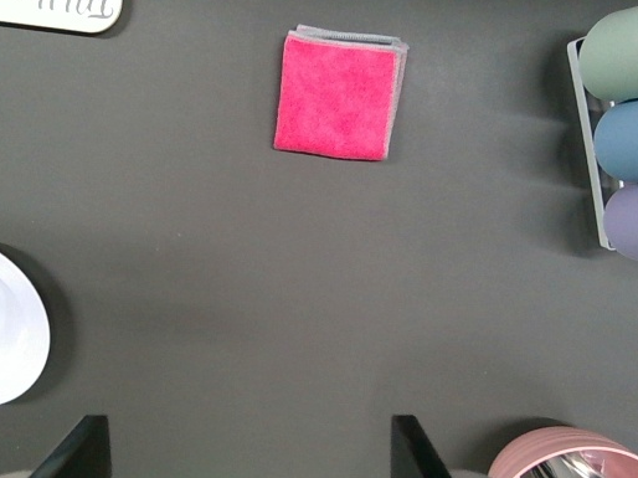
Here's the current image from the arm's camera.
In image terms, the vertical direction the pink bowl @ (632, 474) must move to reach the pink cloth @ (341, 77) is up.
Which way the pink bowl @ (632, 474) moves to reach the pink cloth @ (341, 77), left or right in the image: left.
